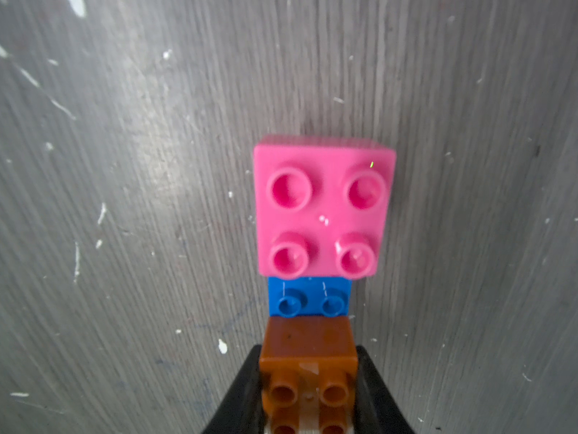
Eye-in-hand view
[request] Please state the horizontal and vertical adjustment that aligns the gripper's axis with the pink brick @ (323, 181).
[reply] 1 mm to the right, 70 mm up
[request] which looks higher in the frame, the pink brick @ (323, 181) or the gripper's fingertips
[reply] the pink brick @ (323, 181)
